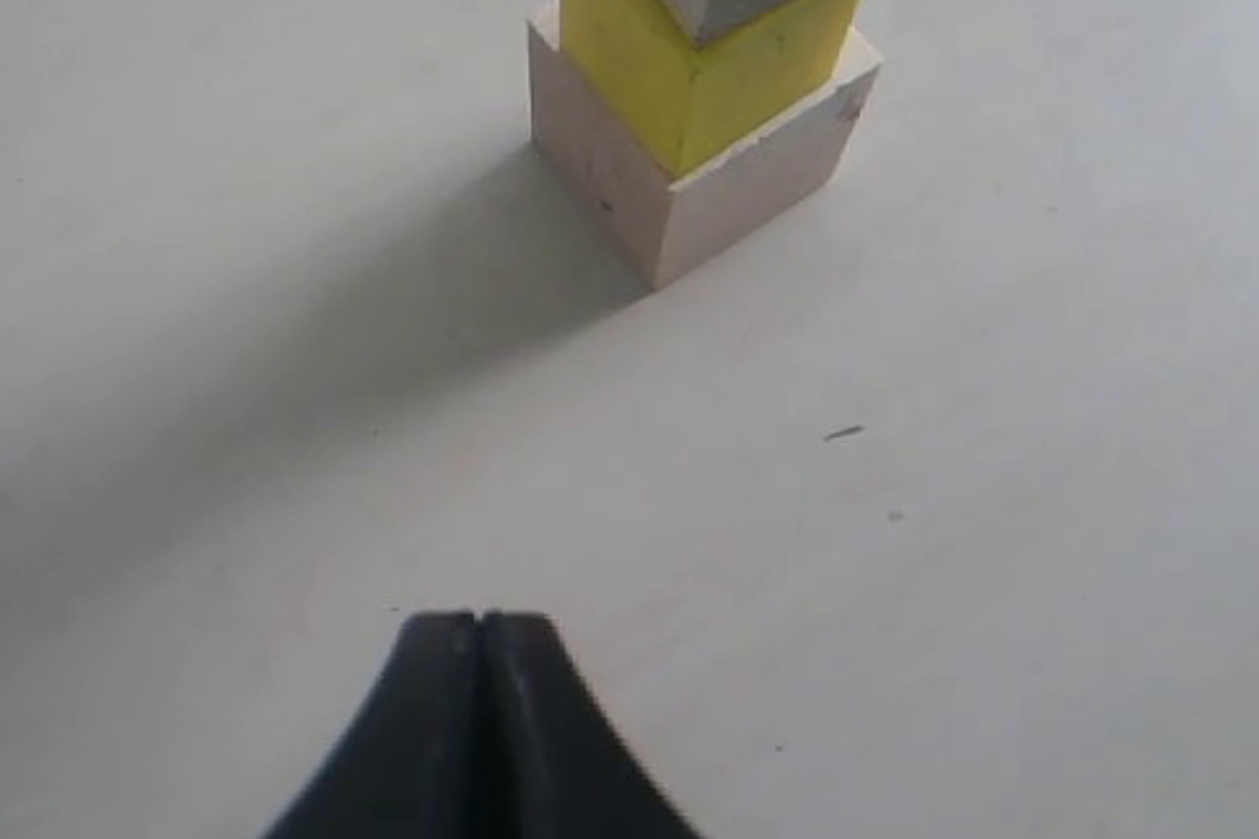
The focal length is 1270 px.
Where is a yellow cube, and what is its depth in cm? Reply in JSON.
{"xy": [692, 102], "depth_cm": 34.4}
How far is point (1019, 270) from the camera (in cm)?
45.2
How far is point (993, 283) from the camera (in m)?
0.451
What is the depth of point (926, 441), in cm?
43.4
